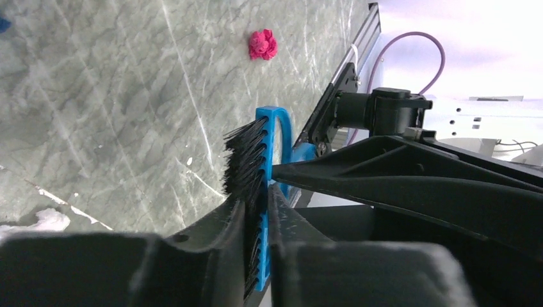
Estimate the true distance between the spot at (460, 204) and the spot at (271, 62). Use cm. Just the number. 27.7
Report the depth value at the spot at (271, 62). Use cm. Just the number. 34.1
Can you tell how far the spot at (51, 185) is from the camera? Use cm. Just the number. 17.7
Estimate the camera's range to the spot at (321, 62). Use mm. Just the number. 446
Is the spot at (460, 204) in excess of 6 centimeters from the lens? Yes
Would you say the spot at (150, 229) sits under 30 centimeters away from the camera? Yes
